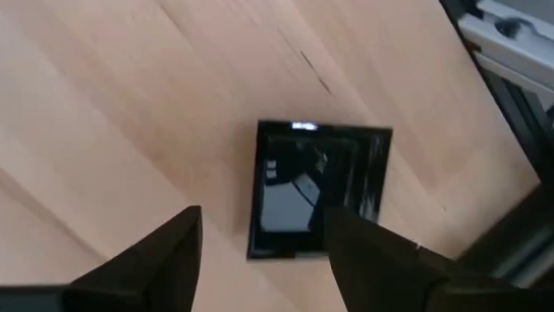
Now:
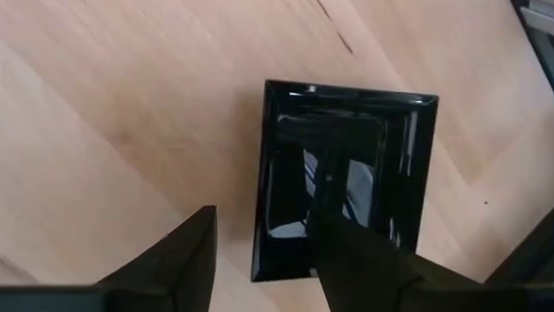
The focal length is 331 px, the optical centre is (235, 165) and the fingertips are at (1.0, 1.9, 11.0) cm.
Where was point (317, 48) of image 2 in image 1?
[302, 89]
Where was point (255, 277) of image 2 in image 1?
[250, 257]
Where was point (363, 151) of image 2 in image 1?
[338, 163]
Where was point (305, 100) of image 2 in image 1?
[290, 130]
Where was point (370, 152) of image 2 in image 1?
[344, 164]
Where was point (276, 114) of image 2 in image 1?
[268, 141]
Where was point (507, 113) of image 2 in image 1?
[462, 137]
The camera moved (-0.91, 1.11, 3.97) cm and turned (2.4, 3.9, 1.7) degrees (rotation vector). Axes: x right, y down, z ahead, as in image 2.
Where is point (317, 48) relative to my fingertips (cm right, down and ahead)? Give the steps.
Match in image 1: (302, 89)
Lens distortion: small
Corrected for the turn = (302, 89) rotated by (-2.4, -3.9, -1.7) degrees = (276, 103)
Shift in y = 103 − 48 = 55 px
Pixels from centre = 103 − 165 = -62 px
Depth = (focal length × move down − pixels from centre × move ahead) ÷ shift = (331 × 1.11 − (-62) × 3.97) ÷ 55 = (367.41 − (-246.14)) ÷ 55 = 613.55 ÷ 55 = 11.2 cm
Right of the camera = (x − centre x) × depth ÷ focal length = (317 − 235) × 11.2 ÷ 331 = 2.8 cm
Down from the camera = (y − centre y) × depth ÷ focal length = (48 − 165) × 11.2 ÷ 331 = -4.0 cm
From the fingertips = (right, down, depth) − fingertips = (2.8, -4.0, 11.2) − (1.0, 1.9, 11.0) = (1.8, -5.9, 0.2) cm
If I closed now, would that point be between the fingertips? no
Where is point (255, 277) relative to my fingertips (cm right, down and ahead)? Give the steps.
Match in image 1: (250, 257)
Lens distortion: small
Corrected for the turn = (250, 257) rotated by (-2.4, -3.9, -1.7) degrees = (230, 272)
Shift in x = 230 − 255 = -25 px
Pixels from centre = 230 − 235 = -5 px
Depth = (focal length × move right − pixels from centre × move ahead) ÷ shift = (331 × (-0.91) − (-5) × 3.97) ÷ (-25) = (-301.21 − (-19.85)) ÷ (-25) = -281.36 ÷ (-25) = 11.3 cm
Right of the camera = (x − centre x) × depth ÷ focal length = (255 − 235) × 11.3 ÷ 331 = 0.7 cm
Down from the camera = (y − centre y) × depth ÷ focal length = (277 − 165) × 11.3 ÷ 331 = 3.8 cm
From the fingertips = (right, down, depth) − fingertips = (0.7, 3.8, 11.3) − (1.0, 1.9, 11.0) = (-0.3, 1.9, 0.3) cm
If I closed now, would that point be between the fingertips? no
